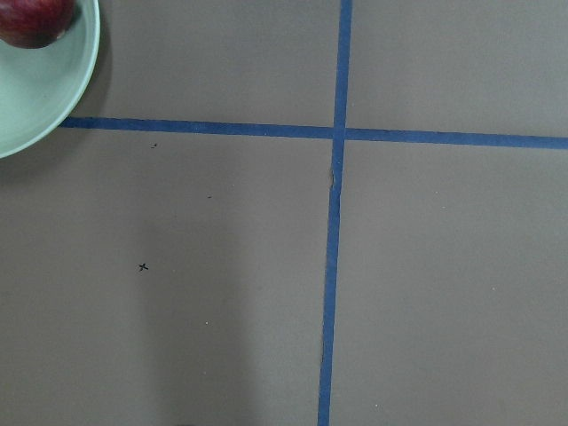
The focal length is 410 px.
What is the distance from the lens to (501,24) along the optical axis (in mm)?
352

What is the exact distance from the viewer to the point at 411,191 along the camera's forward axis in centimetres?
36.0

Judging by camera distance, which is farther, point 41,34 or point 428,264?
point 428,264

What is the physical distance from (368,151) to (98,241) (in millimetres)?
252

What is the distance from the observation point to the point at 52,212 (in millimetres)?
362

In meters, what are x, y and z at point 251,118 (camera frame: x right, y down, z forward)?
(-0.029, -0.081, 0.357)

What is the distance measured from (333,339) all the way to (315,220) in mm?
108

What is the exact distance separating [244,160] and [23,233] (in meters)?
0.207

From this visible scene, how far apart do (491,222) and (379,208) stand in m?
0.099

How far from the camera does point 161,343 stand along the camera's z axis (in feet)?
1.209

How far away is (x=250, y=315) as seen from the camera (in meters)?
0.367

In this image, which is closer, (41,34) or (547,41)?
(41,34)

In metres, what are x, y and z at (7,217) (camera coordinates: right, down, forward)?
(-0.246, 0.006, 0.363)

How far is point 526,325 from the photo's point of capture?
1.199 feet

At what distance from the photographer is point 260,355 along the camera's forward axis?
369 millimetres

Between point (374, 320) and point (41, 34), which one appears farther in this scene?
point (374, 320)

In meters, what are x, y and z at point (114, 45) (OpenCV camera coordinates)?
(-0.147, -0.144, 0.355)

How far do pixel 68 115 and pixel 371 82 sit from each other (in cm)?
26.5

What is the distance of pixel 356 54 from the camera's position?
0.354 metres

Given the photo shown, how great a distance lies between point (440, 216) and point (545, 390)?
18.6 cm

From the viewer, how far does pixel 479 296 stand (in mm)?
364
